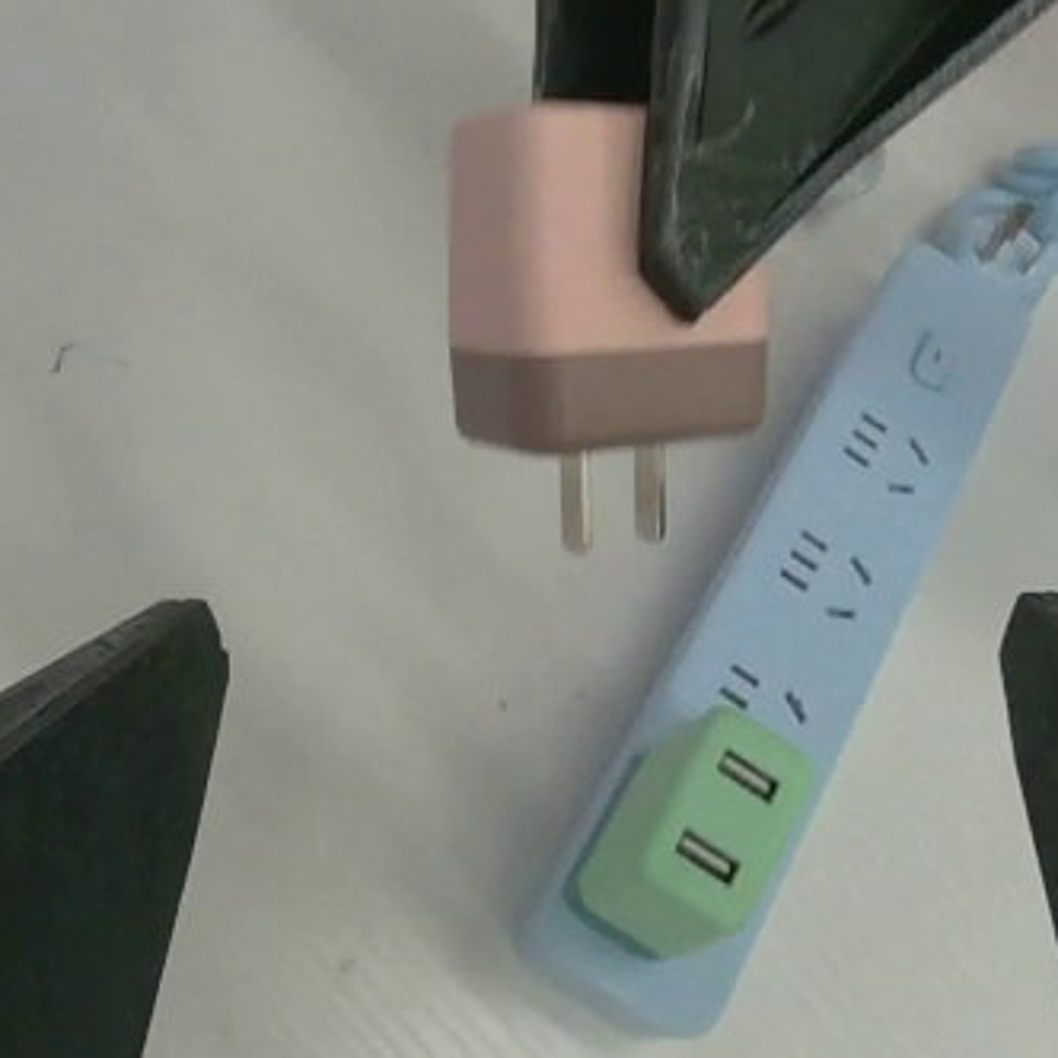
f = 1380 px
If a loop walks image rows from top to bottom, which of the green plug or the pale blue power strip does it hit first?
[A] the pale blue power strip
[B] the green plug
A
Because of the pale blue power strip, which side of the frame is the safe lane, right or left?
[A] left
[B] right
A
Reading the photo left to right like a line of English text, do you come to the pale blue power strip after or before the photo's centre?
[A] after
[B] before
A
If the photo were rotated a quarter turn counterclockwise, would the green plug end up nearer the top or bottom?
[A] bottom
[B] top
B
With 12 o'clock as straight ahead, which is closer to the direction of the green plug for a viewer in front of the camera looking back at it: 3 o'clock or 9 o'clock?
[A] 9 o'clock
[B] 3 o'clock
A
